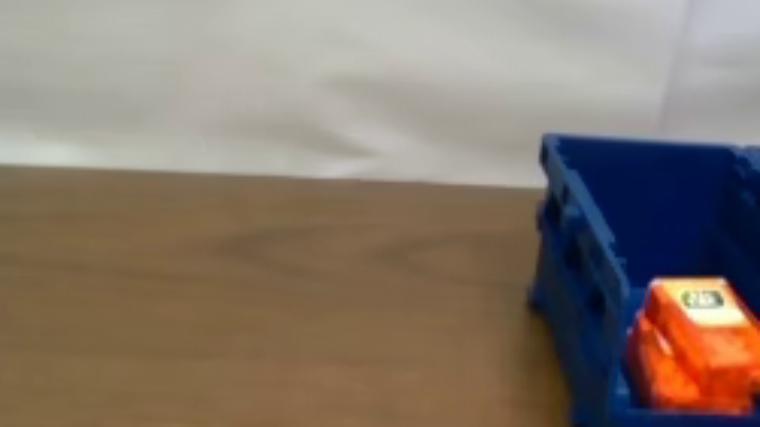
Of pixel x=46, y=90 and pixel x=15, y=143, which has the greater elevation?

pixel x=46, y=90

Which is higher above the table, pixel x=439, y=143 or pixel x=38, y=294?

pixel x=439, y=143

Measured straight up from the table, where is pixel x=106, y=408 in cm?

0.0 centimeters

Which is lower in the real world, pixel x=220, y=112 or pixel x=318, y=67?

pixel x=220, y=112

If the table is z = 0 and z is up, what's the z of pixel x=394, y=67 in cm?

7.4 centimeters

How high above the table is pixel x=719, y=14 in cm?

11.3 centimeters

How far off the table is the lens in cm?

25.0 centimeters

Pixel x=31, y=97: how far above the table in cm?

4.5 centimeters

